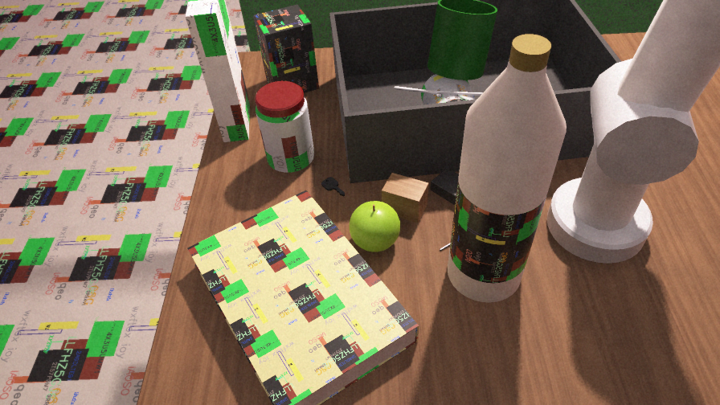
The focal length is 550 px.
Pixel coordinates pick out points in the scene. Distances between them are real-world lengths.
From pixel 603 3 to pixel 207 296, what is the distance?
103.0cm

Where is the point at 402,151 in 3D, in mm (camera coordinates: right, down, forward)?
(58, -69, 740)

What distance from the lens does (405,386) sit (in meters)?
0.571

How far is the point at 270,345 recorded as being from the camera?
0.571 meters

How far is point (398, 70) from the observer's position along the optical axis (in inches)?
37.18

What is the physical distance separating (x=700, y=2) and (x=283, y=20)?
0.575m

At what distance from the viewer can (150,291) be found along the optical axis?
66.65 inches

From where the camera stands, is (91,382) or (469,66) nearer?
(469,66)

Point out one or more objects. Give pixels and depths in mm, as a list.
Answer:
- jar (284, 126): 724 mm
- block (406, 196): 694 mm
- box (220, 66): 747 mm

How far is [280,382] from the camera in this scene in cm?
54.4

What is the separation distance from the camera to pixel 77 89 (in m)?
2.436

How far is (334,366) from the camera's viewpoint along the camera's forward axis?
1.812 ft

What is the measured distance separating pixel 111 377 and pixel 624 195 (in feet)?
4.651

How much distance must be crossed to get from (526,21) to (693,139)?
0.453m

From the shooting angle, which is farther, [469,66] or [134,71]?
[134,71]

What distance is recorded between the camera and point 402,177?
71.6cm

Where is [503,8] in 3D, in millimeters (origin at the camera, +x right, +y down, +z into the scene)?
(230, -312, 879)

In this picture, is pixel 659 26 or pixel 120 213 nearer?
pixel 659 26
